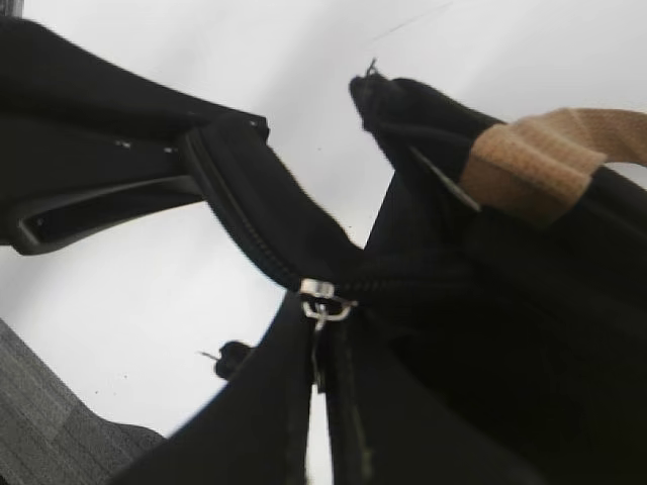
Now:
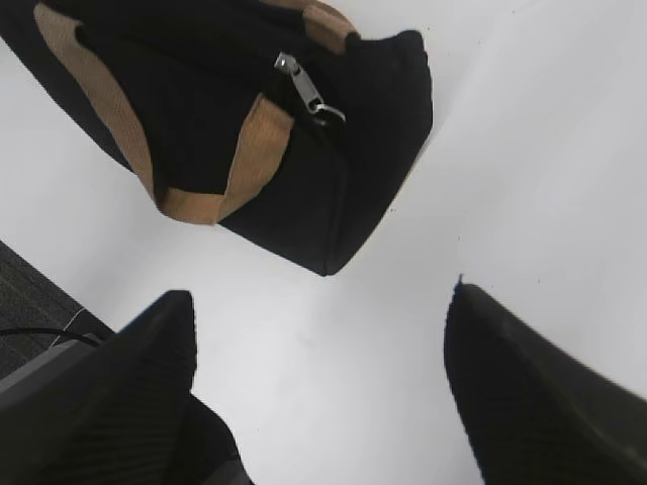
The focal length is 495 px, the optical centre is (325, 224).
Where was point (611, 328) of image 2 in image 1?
out of view
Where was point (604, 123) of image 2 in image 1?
out of view
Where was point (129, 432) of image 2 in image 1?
on the gripper
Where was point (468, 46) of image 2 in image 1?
out of view
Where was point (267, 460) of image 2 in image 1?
out of view
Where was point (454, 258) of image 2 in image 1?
out of view
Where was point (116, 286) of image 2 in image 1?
out of view
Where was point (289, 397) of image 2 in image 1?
out of view
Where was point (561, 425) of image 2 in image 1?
on the gripper
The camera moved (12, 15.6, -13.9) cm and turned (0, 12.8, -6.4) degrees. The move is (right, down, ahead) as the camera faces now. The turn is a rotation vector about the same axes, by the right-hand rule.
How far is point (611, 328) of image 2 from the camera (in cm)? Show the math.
Match in image 1: out of view, so can't triangulate
Depth by eye ≈ 38.6 cm
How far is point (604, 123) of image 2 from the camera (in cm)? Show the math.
Match in image 1: out of view, so can't triangulate
Depth by eye ≈ 40.9 cm
